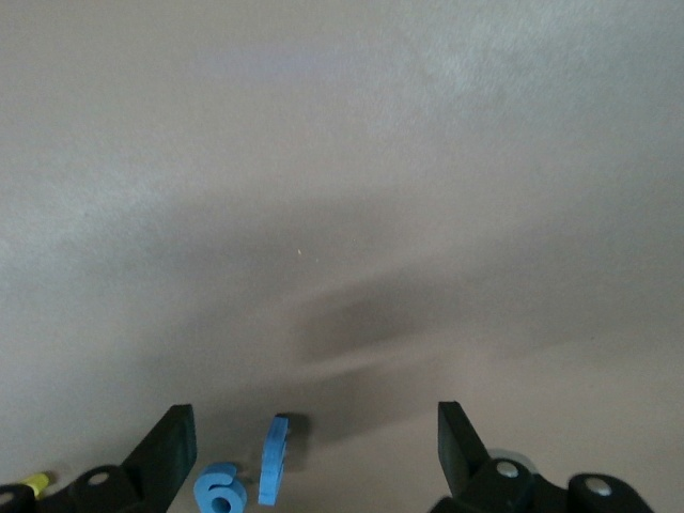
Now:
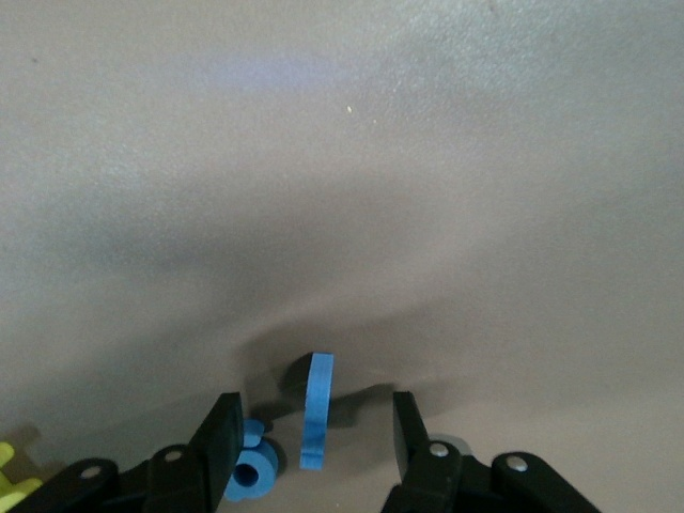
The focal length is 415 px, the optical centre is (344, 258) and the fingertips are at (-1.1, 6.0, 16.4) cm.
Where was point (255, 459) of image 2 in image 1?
[229, 494]
